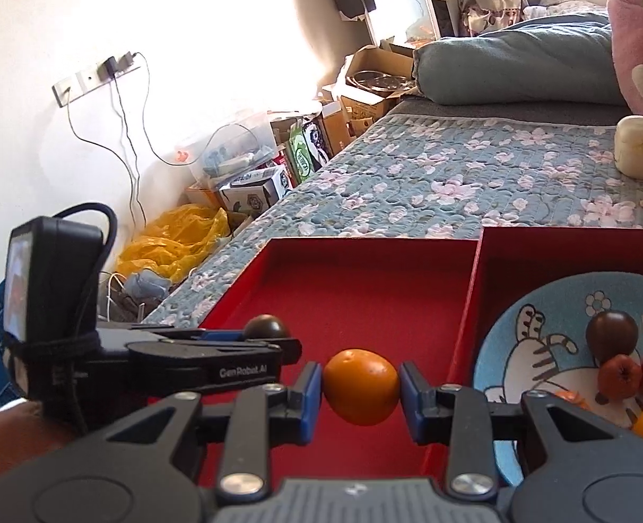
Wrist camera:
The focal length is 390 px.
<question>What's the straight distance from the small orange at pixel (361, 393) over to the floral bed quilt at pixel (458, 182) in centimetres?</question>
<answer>43.3 centimeters.</answer>
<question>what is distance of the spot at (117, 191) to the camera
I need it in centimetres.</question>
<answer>122.1 centimeters.</answer>
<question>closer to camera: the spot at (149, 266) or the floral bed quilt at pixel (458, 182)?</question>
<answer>The floral bed quilt at pixel (458, 182).</answer>
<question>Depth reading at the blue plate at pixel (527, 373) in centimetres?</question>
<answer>23.8 centimeters.</answer>
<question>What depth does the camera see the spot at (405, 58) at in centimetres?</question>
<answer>195.0 centimeters.</answer>
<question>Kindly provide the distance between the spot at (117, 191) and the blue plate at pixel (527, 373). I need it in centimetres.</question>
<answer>133.7 centimeters.</answer>
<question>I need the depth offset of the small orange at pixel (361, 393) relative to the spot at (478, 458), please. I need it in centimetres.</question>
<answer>6.2 centimeters.</answer>
